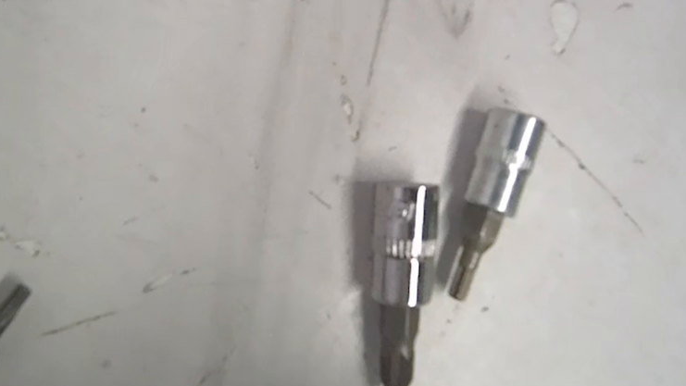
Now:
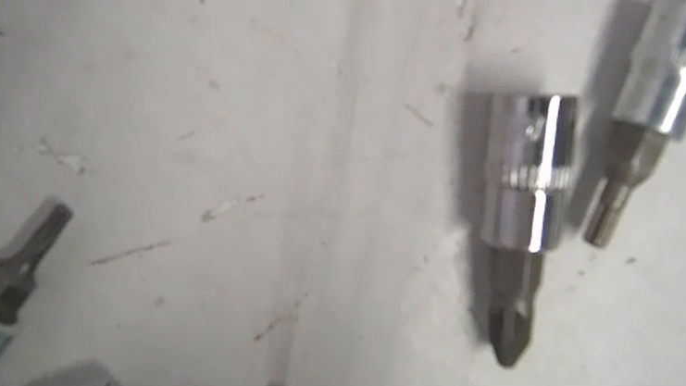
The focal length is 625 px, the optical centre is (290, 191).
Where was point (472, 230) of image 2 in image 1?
[364, 291]
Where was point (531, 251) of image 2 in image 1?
[410, 306]
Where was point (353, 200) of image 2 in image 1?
[269, 270]
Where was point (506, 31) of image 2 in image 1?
[385, 134]
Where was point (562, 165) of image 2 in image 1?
[429, 238]
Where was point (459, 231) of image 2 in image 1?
[354, 292]
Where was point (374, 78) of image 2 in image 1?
[284, 171]
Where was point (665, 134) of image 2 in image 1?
[502, 213]
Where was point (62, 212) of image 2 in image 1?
[22, 290]
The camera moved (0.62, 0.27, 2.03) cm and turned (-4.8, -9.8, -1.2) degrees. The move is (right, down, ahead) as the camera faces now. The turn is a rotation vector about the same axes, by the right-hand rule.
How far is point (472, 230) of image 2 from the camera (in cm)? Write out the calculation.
Match in image 1: (364, 291)
Lens distortion: small, but non-square pixels can throw off triangulation
Estimated depth ~ 9.5 cm
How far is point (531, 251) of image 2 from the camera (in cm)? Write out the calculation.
Match in image 1: (410, 306)
Lens distortion: small, but non-square pixels can throw off triangulation
Estimated depth ~ 8.5 cm
